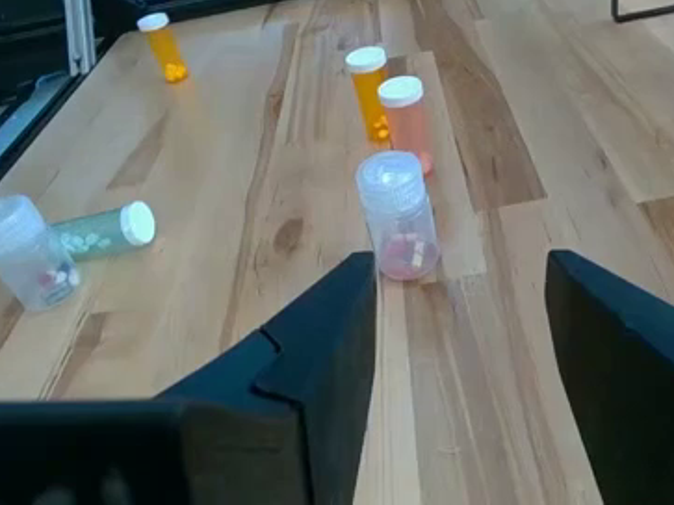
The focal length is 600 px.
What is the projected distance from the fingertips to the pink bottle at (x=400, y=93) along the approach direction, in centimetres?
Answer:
24.4 centimetres
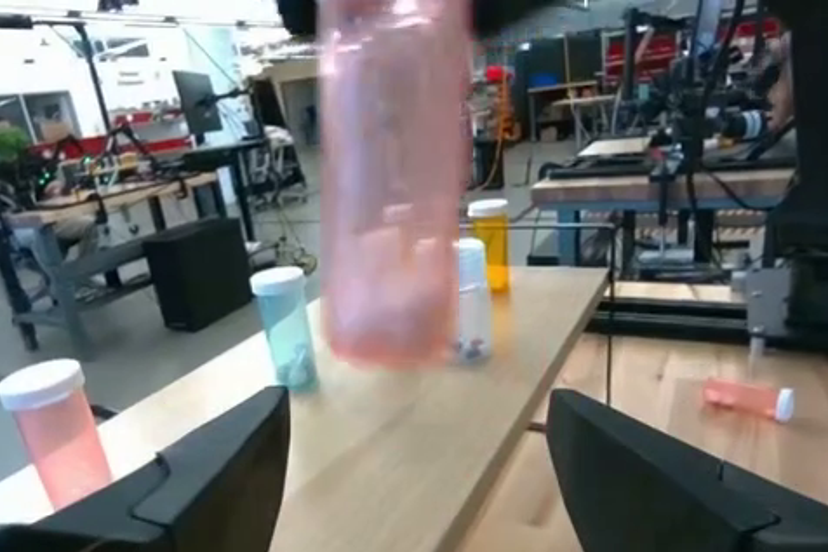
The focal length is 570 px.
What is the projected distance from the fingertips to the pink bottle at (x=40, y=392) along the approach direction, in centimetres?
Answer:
7.5 centimetres
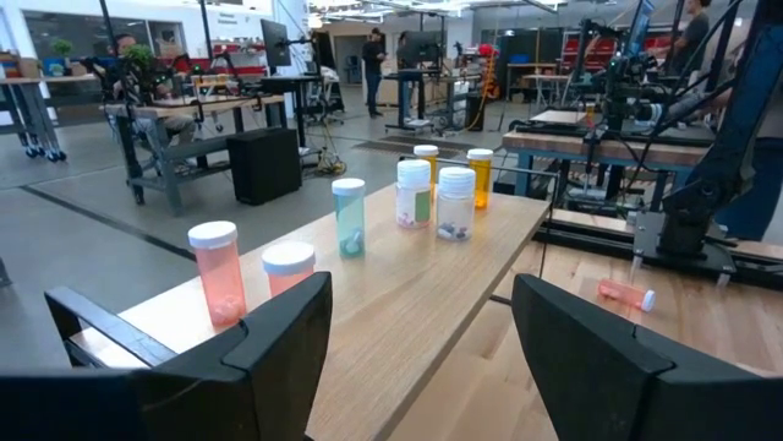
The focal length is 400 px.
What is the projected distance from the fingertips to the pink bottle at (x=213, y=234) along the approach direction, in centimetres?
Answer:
11.8 centimetres
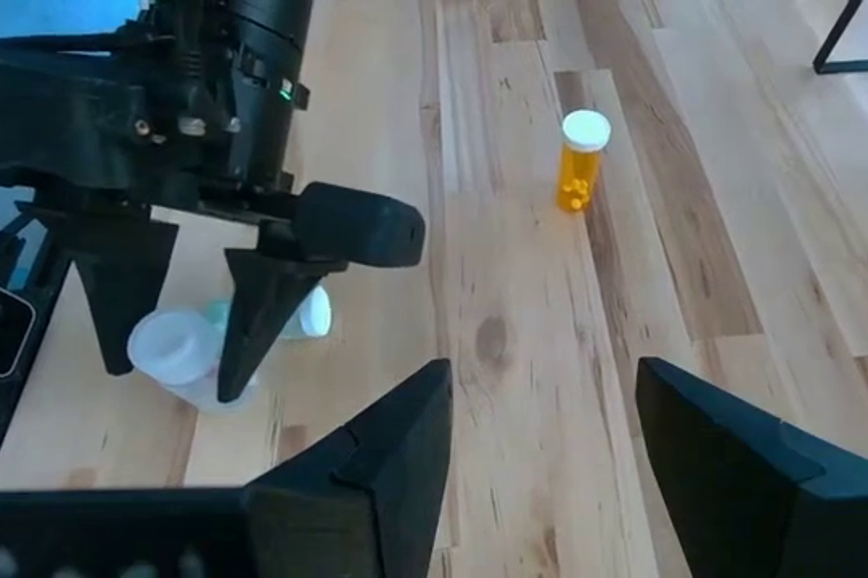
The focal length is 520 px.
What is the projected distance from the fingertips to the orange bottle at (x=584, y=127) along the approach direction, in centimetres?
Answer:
20.0 centimetres
